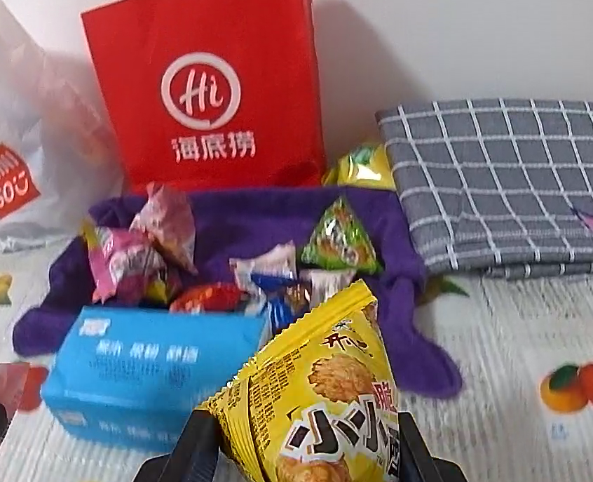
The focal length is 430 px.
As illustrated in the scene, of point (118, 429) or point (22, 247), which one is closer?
point (118, 429)

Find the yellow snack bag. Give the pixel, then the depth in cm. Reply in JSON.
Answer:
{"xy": [329, 417], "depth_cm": 8.3}

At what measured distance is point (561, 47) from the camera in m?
0.46

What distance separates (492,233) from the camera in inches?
14.93

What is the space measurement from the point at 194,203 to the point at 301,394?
42.3 cm

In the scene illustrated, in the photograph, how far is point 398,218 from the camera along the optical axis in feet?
1.35

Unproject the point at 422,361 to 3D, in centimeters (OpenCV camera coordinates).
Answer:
(8.8, 8.2, 28.3)

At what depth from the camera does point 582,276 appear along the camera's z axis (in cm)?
36.8

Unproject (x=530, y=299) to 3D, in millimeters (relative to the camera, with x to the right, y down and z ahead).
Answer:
(216, 48, 355)

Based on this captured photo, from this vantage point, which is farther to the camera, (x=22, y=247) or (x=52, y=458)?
(x=22, y=247)

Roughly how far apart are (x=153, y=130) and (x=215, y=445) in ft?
1.35

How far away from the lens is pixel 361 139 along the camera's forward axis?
567 mm

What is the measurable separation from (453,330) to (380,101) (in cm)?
32.9

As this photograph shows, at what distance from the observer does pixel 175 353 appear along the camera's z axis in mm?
263

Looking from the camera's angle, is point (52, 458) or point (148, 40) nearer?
point (52, 458)

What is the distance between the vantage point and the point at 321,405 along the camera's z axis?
86 mm

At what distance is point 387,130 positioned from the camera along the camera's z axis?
48.2cm

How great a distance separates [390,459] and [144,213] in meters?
0.36
